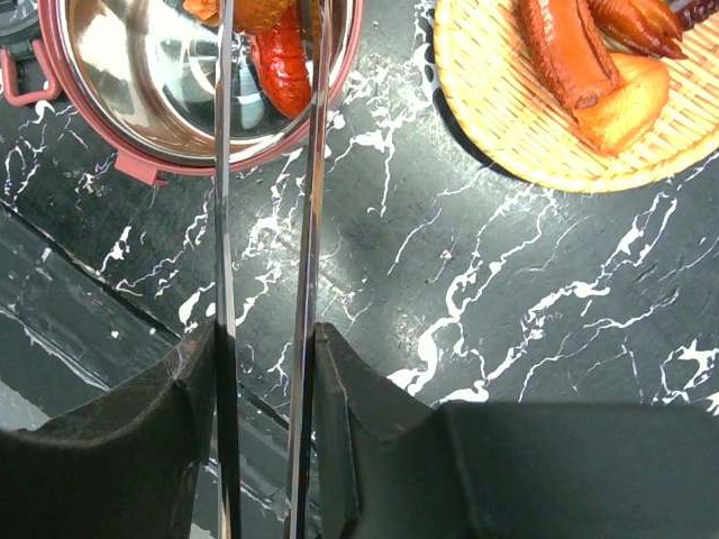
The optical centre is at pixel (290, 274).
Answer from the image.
Give the coordinates of the food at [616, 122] relative to where the fingertips meet when the gripper is closed, in centimetres, camera axes x right, y up, z backward.
[17.7, 9.7, -10.2]
